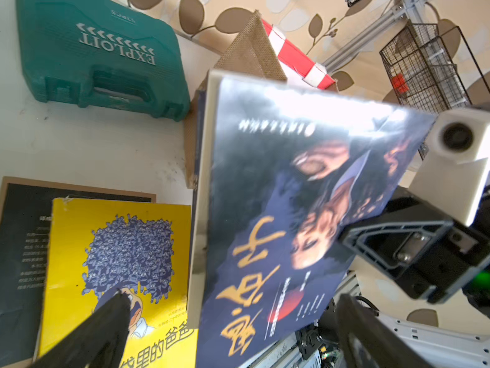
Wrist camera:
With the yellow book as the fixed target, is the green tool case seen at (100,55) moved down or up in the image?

Down

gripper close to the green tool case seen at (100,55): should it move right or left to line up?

Left

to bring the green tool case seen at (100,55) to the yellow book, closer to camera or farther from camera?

Closer

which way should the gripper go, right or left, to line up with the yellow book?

Left

